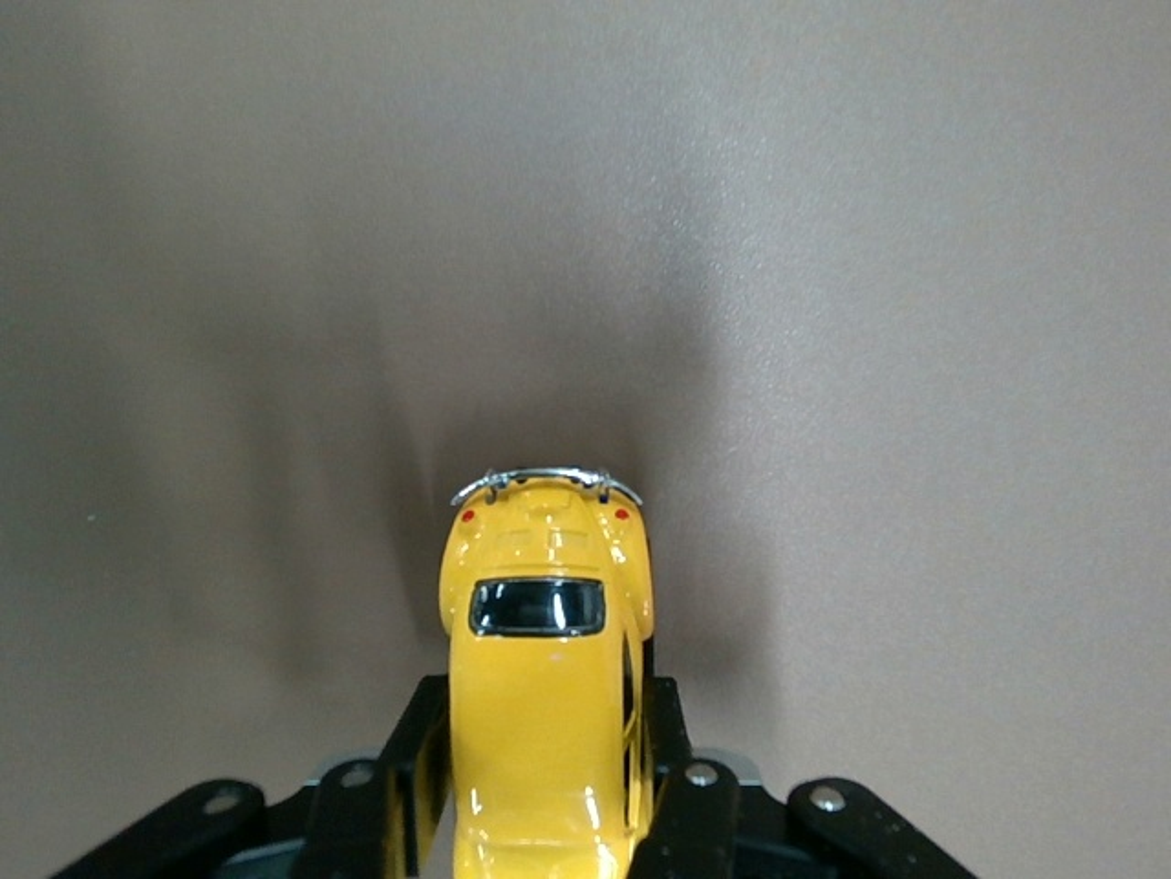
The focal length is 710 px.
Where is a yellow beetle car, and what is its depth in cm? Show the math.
Pixel: (546, 605)
Edge pixels: (451, 672), (643, 672)
Apparent size = 643 − 451 = 192 px
True size ≈ 3.8 cm
Distance = focal length × true size / apparent size = 710 × 3.8 / 192 = 14.1 cm
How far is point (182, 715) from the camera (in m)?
0.163
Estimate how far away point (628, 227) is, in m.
0.142
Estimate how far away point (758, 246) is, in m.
0.142
